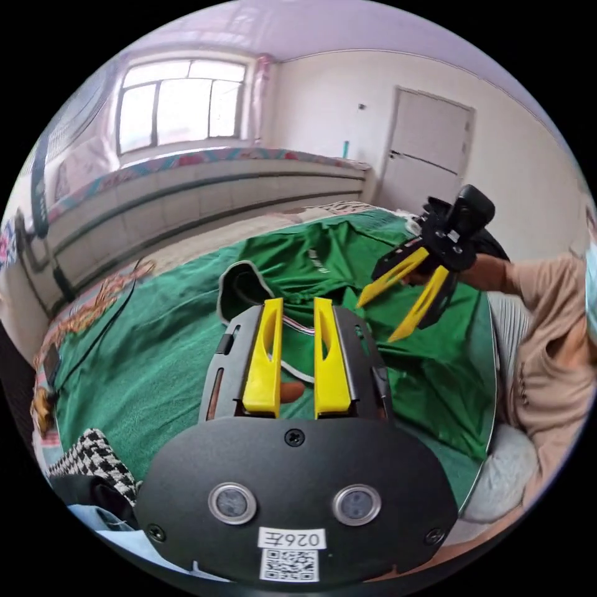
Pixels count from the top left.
Operator: Find the distance between the surface at (387, 225) and the camera. Roughly is fine.
Robot: That's 34 inches.
Operator: Find the distance between the surface at (363, 177) and the camera. Roughly is fine.
Robot: That's 89 inches.
Operator: Find the distance between the surface at (247, 259) and the camera. Roughly is fine.
Robot: That's 17 inches.
